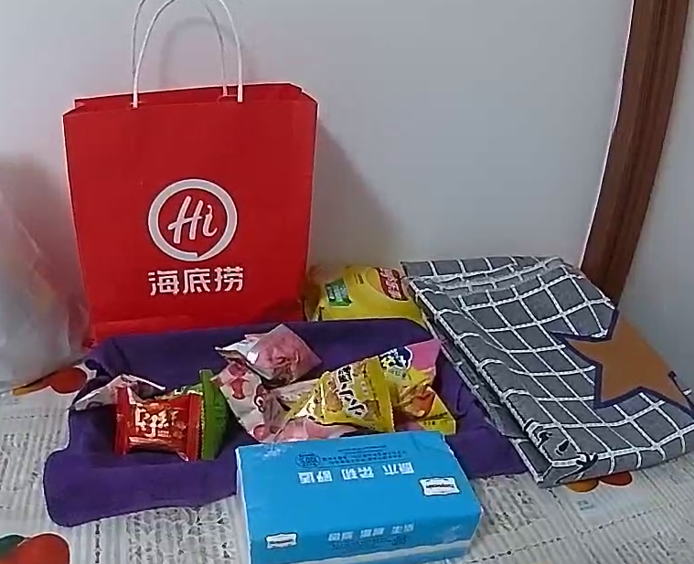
Can you tell me which is farther away, the folded grey checked cloth at <556, 358> or the blue tissue pack at <353, 505>?
=> the folded grey checked cloth
How far is it from the blue tissue pack at <353, 505> over to the red paper bag at <190, 212> in mm?
=> 317 millimeters
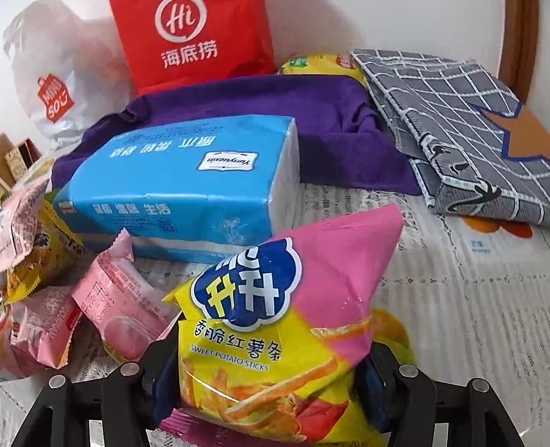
Can you tell me which is farther away, the grey checked pouch at <471, 138> or the blue tissue pack at <187, 189>?
=> the grey checked pouch
How far is it from the blue tissue pack at <187, 189> over to the grey checked pouch at <471, 138> in mm?
=> 255 millimeters
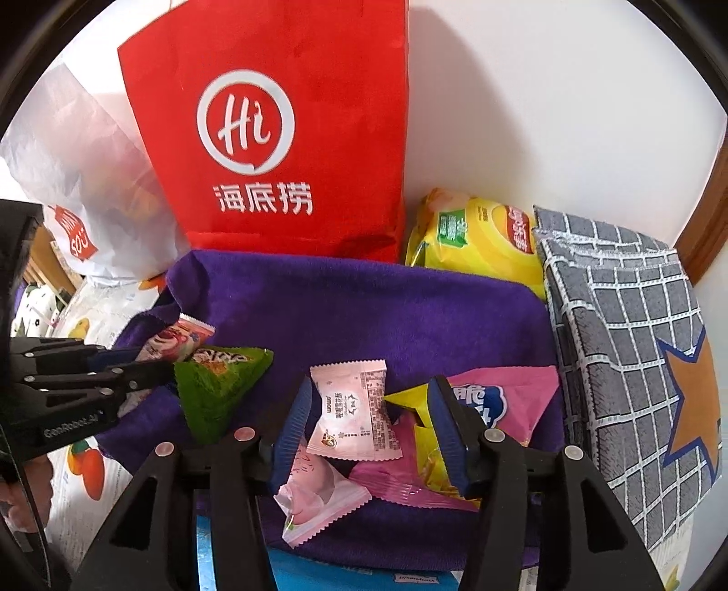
Can you tell me which is farther away, the yellow chips bag at <478, 241> or the pink bag at <510, 400>?
=> the yellow chips bag
How far is it from the pink bag at <510, 400> over to the yellow chips bag at <478, 241> in mm?
=> 150 millimeters
